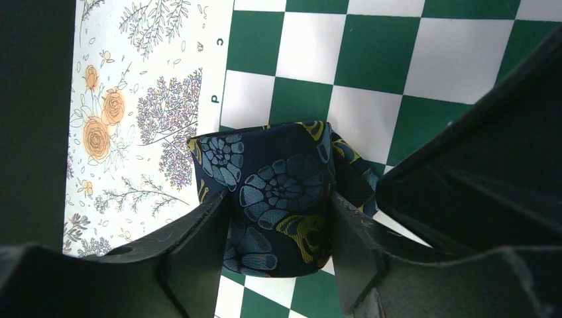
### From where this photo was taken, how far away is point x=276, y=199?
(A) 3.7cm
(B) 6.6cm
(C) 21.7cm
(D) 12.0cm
(D)

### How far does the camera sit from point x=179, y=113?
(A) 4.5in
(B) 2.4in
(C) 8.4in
(C)

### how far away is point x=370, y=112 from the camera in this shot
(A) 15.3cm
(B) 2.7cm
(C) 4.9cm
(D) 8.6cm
(A)

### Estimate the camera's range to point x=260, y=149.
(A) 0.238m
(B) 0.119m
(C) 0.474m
(B)

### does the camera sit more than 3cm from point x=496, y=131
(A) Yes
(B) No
(A)

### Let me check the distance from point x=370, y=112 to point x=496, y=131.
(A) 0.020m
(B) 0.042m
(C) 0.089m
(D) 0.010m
(C)

